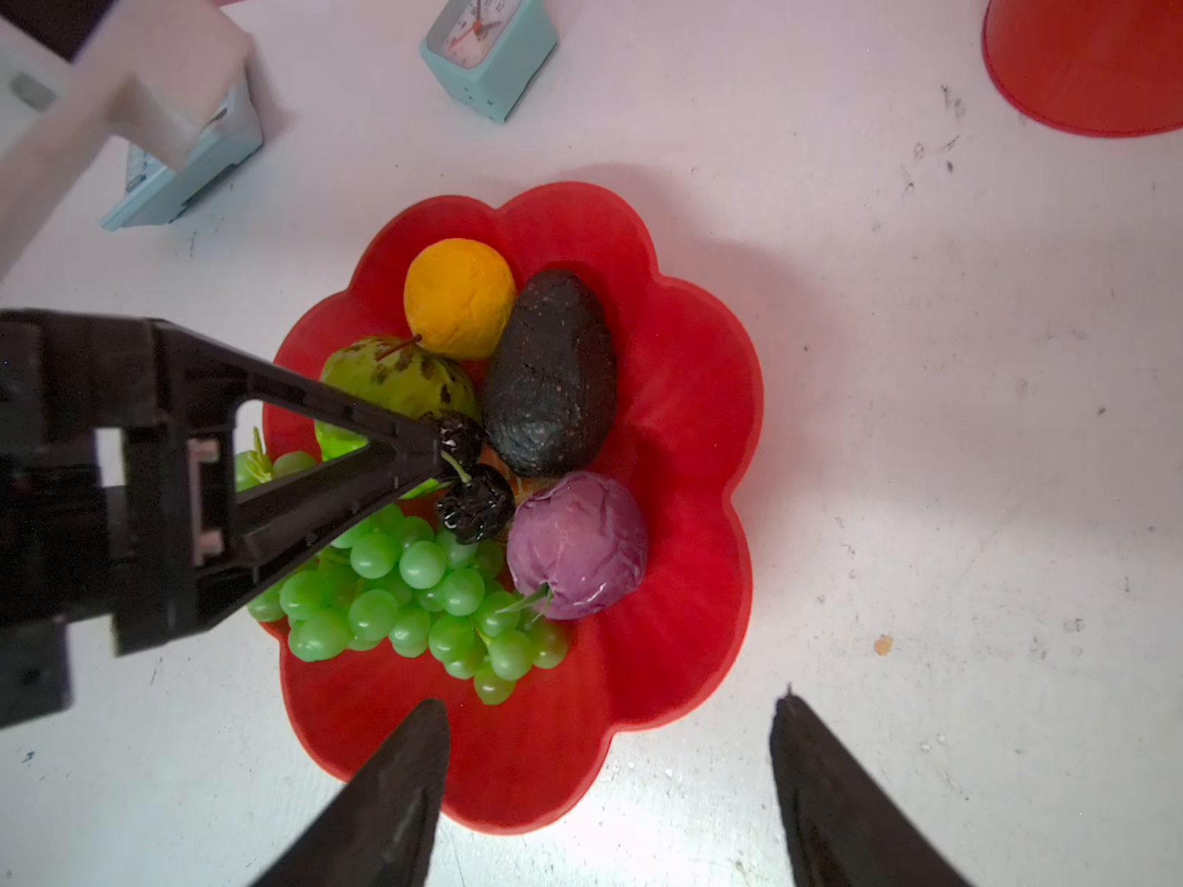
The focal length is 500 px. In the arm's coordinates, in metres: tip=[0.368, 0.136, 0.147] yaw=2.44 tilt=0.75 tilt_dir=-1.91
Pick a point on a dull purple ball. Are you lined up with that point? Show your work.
Dull purple ball: at (580, 531)
Going straight down, the gripper lands at: (688, 646)
Error right in the picture ≈ -0.038 m
Error up in the picture ≈ 0.039 m
Picture right, in the arm's axes = (cos(yaw), sin(yaw)) = (cos(2.44), sin(2.44)) = (-0.764, 0.645)
Picture up, in the arm's axes = (-sin(yaw), cos(yaw)) = (-0.645, -0.764)
Move = error right × picture right + error up × picture up = -0.038 × (-0.764, 0.645) + 0.039 × (-0.645, -0.764) = (0.004, -0.054) m
Target = tip + move = (0.368, 0.136) + (0.004, -0.054) = (0.372, 0.082) m
Distance to move = √(0.004² + (-0.054)²) = 0.054 m
Lined up (within 0.02 m)? 0.054 ≥ 0.02, so no
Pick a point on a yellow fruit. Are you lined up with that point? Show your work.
Yellow fruit: at (462, 293)
Going straight down, the gripper lands at: (688, 646)
Error right in the picture ≈ -0.090 m
Error up in the picture ≈ 0.135 m
Picture right, in the arm's axes = (cos(yaw), sin(yaw)) = (cos(2.44), sin(2.44)) = (-0.764, 0.645)
Picture up, in the arm's axes = (-sin(yaw), cos(yaw)) = (-0.645, -0.764)
Move = error right × picture right + error up × picture up = -0.090 × (-0.764, 0.645) + 0.135 × (-0.645, -0.764) = (-0.018, -0.161) m
Target = tip + move = (0.368, 0.136) + (-0.018, -0.161) = (0.350, -0.025) m
Distance to move = √((-0.018)² + (-0.161)²) = 0.162 m
Lined up (within 0.02 m)? 0.162 ≥ 0.02, so no
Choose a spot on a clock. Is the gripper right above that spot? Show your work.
Clock: at (486, 44)
Going straight down, the gripper lands at: (688, 646)
Error right in the picture ≈ -0.100 m
Error up in the picture ≈ 0.291 m
Picture right, in the arm's axes = (cos(yaw), sin(yaw)) = (cos(2.44), sin(2.44)) = (-0.764, 0.645)
Picture up, in the arm's axes = (-sin(yaw), cos(yaw)) = (-0.645, -0.764)
Move = error right × picture right + error up × picture up = -0.100 × (-0.764, 0.645) + 0.291 × (-0.645, -0.764) = (-0.111, -0.287) m
Target = tip + move = (0.368, 0.136) + (-0.111, -0.287) = (0.257, -0.151) m
Distance to move = √((-0.111)² + (-0.287)²) = 0.308 m
Lined up (within 0.02 m)? 0.308 ≥ 0.02, so no
